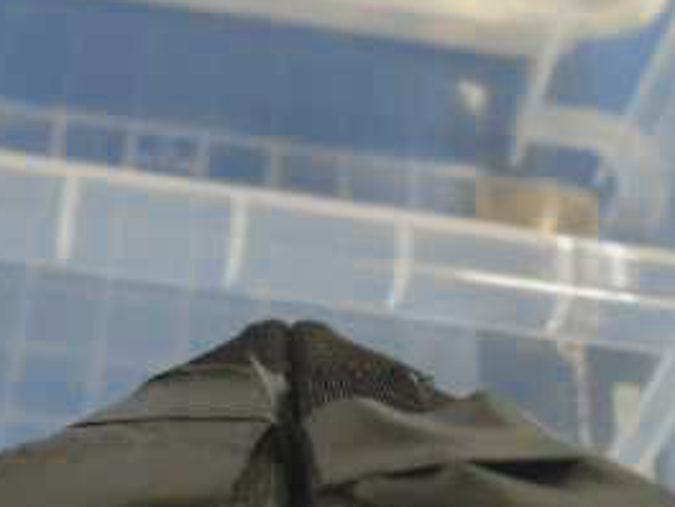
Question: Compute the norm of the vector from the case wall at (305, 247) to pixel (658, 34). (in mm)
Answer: 228 millimetres

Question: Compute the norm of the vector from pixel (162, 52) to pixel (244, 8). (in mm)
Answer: 30 millimetres

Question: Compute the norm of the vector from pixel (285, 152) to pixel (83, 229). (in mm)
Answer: 232 millimetres

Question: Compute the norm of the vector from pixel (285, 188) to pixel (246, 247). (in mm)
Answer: 214 millimetres

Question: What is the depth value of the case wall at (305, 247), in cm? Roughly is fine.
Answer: 30 centimetres

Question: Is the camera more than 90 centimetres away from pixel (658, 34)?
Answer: No

